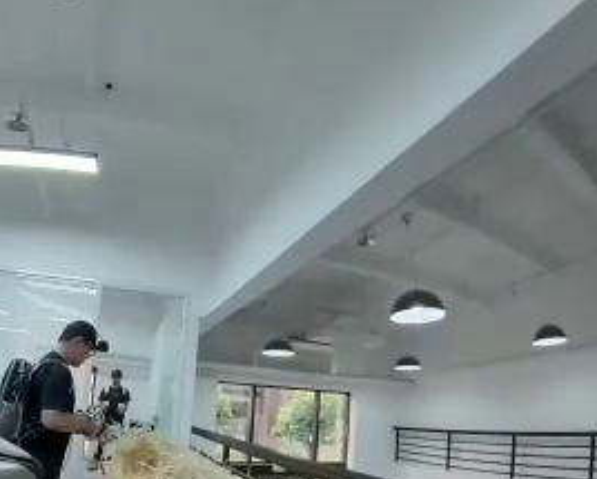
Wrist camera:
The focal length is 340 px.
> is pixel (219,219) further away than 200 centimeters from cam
yep
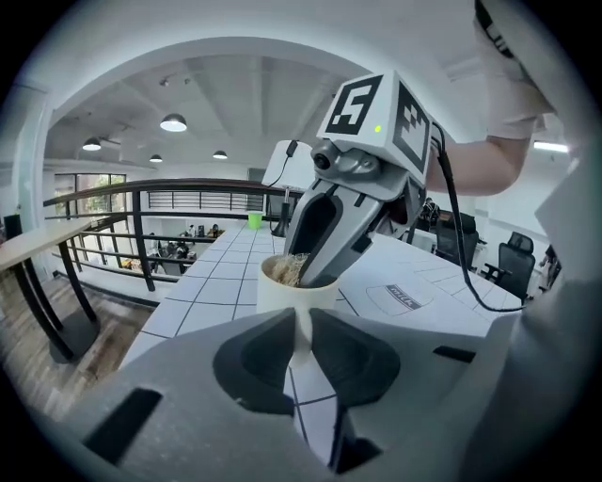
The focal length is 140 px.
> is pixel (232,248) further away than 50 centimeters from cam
nope
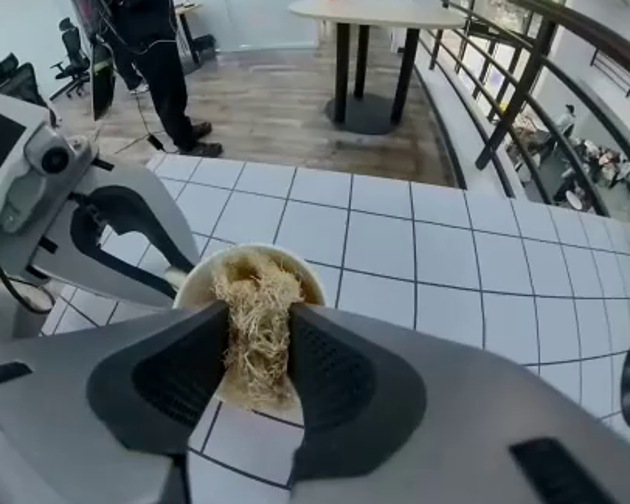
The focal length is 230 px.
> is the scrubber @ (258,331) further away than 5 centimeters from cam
yep
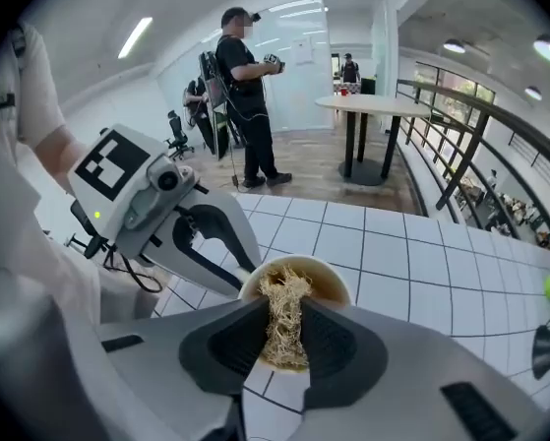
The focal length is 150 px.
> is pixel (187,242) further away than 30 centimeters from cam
nope
